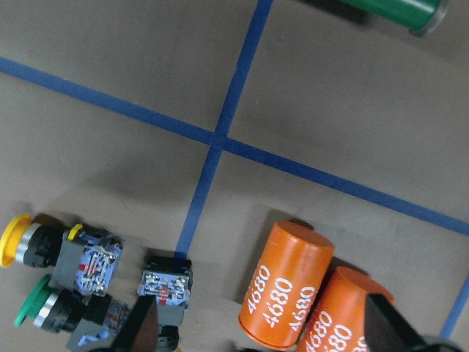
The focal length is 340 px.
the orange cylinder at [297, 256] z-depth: 22.6 cm
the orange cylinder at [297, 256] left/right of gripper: Right
